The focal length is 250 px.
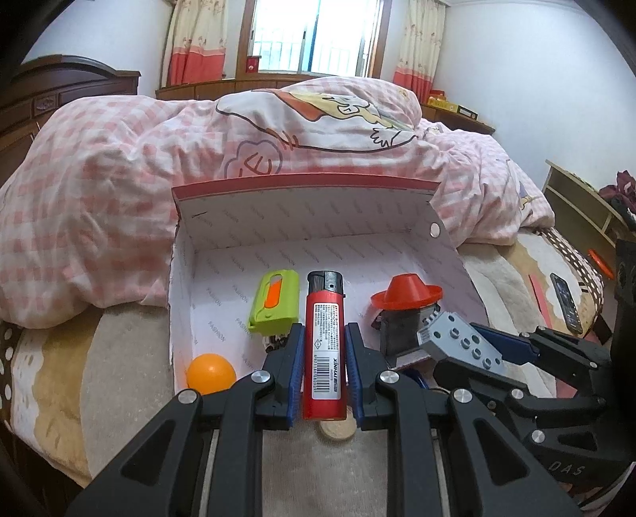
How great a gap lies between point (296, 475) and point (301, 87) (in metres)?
0.65

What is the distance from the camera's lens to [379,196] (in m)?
0.25

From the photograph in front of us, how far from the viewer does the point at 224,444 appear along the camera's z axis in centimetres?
4.9

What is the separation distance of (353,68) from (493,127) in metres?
1.73

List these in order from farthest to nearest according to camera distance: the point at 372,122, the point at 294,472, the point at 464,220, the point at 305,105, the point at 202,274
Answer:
the point at 464,220 → the point at 372,122 → the point at 305,105 → the point at 202,274 → the point at 294,472

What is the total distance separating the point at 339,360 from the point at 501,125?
2614 millimetres

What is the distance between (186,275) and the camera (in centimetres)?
20.7

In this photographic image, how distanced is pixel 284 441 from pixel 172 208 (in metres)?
0.24

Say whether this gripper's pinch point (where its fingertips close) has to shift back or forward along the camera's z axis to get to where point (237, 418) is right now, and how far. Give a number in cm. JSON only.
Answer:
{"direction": "back", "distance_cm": 7.1}

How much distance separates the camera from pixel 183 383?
14.2 cm

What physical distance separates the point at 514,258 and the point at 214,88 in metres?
2.57

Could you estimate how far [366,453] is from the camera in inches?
5.90

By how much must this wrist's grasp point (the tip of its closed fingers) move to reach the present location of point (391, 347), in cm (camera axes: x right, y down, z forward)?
(6.1, 3.7, 7.3)

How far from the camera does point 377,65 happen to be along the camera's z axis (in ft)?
6.81

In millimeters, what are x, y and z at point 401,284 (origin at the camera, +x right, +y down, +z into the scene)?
(70, 16, 209)

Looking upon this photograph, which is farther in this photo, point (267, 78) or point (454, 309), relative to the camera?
point (267, 78)

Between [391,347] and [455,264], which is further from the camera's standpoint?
[455,264]

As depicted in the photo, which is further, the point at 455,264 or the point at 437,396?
the point at 455,264

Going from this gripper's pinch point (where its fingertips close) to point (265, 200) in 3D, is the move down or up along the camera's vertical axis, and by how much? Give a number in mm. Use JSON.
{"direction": "up", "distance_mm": 97}

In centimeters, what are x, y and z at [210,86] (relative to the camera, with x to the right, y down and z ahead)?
(-107.4, -170.7, 166.1)

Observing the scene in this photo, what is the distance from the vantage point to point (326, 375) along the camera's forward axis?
10.5 cm

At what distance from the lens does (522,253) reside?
0.45m

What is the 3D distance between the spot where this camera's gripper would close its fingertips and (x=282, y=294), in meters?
0.07

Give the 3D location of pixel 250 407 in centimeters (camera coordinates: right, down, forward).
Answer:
(-2.3, 4.4, 6.5)

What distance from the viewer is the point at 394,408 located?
2.60 inches

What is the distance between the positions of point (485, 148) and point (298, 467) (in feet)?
2.59

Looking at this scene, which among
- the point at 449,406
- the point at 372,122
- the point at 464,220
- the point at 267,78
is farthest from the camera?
the point at 267,78
